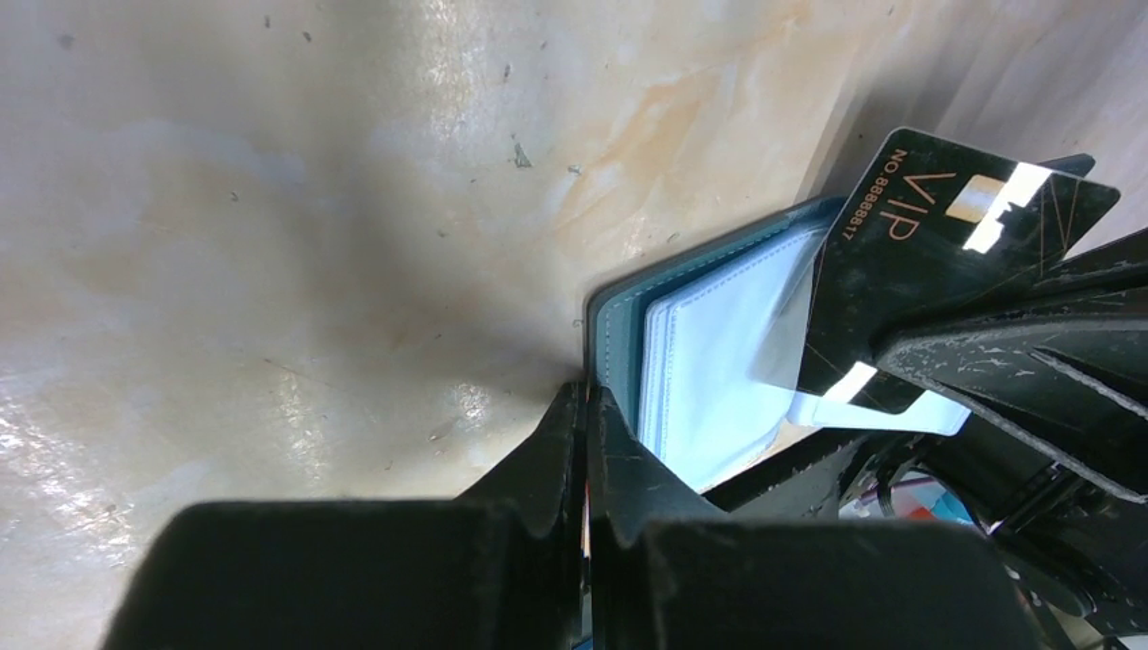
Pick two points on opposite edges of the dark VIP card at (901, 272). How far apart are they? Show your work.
Physical span: about 7.9 cm
Endpoints: (799, 378), (1011, 160)
Span in pixels = sqrt((1011 - 799)^2 + (378 - 160)^2) = 304 px
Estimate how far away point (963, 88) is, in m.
0.157
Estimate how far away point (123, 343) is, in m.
0.081
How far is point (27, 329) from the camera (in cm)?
7.4
